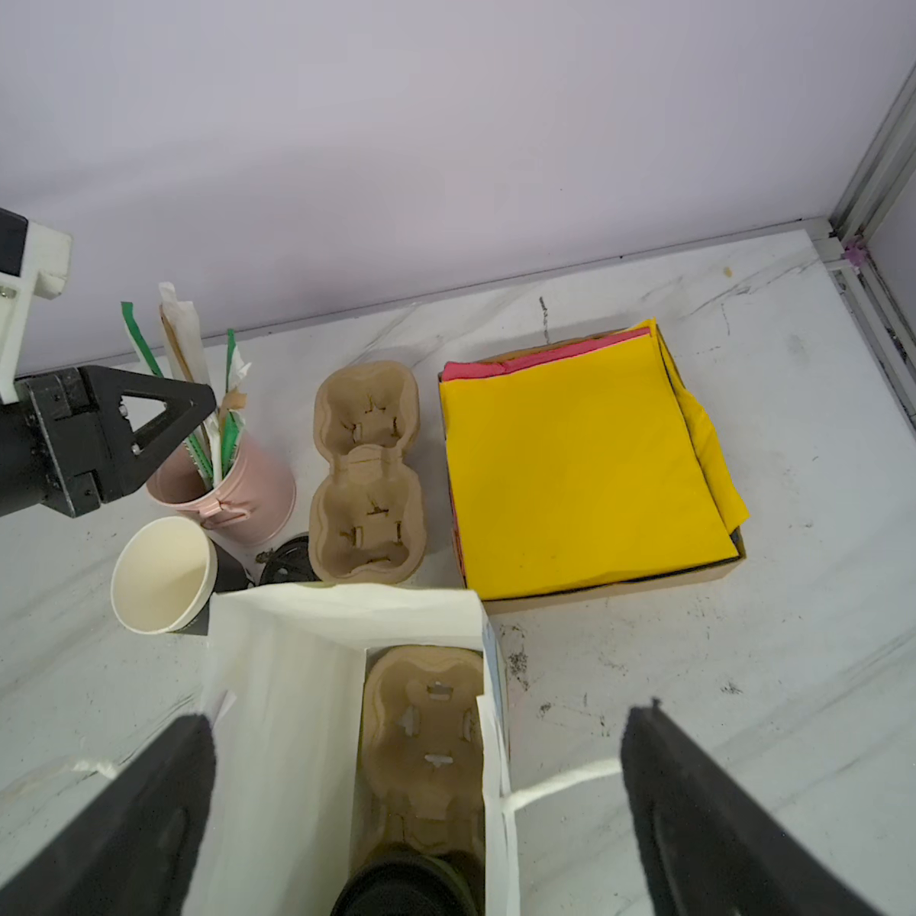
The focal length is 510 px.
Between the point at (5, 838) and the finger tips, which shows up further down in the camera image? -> the point at (5, 838)
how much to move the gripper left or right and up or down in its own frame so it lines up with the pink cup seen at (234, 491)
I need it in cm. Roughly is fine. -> left by 15 centimetres, then down by 15 centimetres
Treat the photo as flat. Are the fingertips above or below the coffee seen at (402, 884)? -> above
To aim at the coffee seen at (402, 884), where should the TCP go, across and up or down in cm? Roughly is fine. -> left by 0 centimetres, then down by 24 centimetres
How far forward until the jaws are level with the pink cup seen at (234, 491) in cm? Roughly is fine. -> approx. 32 centimetres
